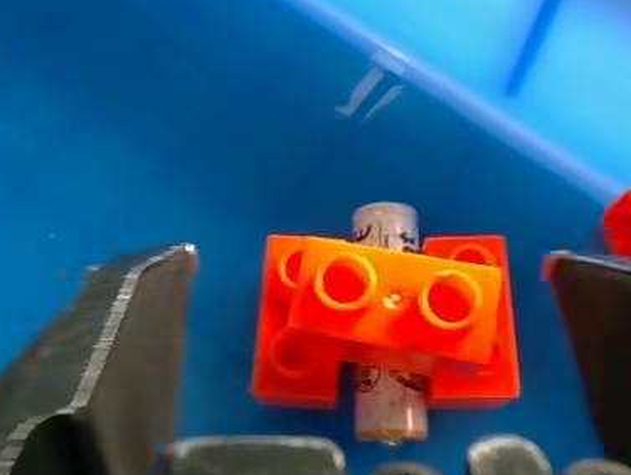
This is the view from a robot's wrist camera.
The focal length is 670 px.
Input: Need to know the nearer one: the surface at (434,337) or the surface at (164,140).
Output: surface at (434,337)
Input: Estimate depth: the surface at (461,147). (Unit: centimetres) Just the number.
Output: 16.0
Input: Depth estimate for the surface at (270,280), please. (Unit: centimetres) Just the number.
Output: 13.0
